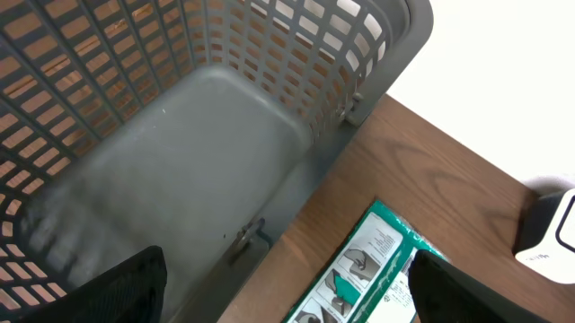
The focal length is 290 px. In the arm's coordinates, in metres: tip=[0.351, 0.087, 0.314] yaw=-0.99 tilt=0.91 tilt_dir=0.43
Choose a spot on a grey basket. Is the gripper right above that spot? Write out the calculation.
Grey basket: at (96, 54)
Going straight down, the gripper lands at: (243, 291)
Error right in the picture ≈ -0.183 m
Error up in the picture ≈ 0.231 m
Picture right, in the arm's axes = (cos(yaw), sin(yaw)) = (cos(-0.99), sin(-0.99)) = (0.549, -0.836)
Picture up, in the arm's axes = (-sin(yaw), cos(yaw)) = (0.836, 0.549)
Move = error right × picture right + error up × picture up = -0.183 × (0.549, -0.836) + 0.231 × (0.836, 0.549) = (0.093, 0.280) m
Goal = tip + move = (0.351, 0.087) + (0.093, 0.280) = (0.444, 0.367) m
Distance to move = √(0.093² + 0.280²) = 0.295 m
Lined up (within 0.02 m)? 0.295 ≥ 0.02, so no
